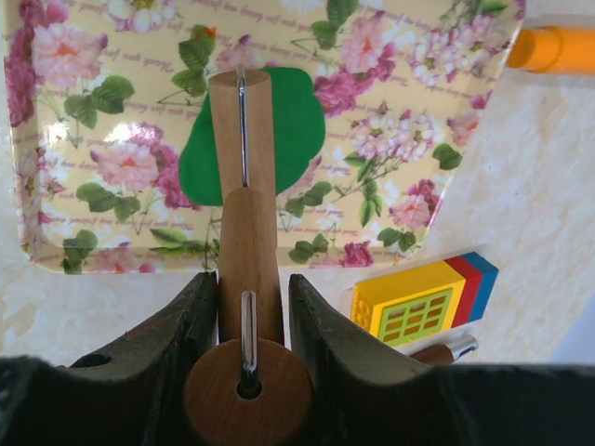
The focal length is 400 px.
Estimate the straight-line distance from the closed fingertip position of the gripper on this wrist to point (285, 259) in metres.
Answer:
0.166

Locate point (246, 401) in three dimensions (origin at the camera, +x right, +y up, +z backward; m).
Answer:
(-0.010, -0.037, -0.081)

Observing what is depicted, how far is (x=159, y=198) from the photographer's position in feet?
0.811

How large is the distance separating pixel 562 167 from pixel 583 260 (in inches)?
6.84

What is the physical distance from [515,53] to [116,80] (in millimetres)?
264

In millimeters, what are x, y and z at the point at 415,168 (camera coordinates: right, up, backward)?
(90, 42, -317)

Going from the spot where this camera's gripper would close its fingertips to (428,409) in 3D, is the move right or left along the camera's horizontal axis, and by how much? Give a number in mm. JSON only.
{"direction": "right", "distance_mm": 28}

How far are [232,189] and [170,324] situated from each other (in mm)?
110

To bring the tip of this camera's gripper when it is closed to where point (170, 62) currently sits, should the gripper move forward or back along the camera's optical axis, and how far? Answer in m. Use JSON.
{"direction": "forward", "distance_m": 0.062}

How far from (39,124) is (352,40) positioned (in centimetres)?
18.4

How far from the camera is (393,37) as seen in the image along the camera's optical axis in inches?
10.09

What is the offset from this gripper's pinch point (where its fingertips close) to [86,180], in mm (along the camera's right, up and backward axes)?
(-106, 46, -76)

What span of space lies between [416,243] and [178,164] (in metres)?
0.217

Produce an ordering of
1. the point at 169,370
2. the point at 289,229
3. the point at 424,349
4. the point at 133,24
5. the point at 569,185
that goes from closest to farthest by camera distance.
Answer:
the point at 169,370
the point at 133,24
the point at 289,229
the point at 569,185
the point at 424,349

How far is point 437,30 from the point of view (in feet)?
0.875

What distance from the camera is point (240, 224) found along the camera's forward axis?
0.161 m

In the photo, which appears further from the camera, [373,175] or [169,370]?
[373,175]

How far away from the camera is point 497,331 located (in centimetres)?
52.0

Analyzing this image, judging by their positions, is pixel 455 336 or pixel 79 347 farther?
pixel 455 336

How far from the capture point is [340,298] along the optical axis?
1.217ft

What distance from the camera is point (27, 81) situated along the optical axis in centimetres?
18.8

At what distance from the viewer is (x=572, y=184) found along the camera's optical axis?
42.0 centimetres

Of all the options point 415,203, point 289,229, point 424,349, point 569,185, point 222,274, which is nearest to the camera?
point 222,274

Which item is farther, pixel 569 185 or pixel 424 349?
pixel 424 349

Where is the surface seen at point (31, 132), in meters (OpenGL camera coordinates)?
(-0.140, 0.048, -0.199)

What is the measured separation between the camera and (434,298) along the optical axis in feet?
1.213
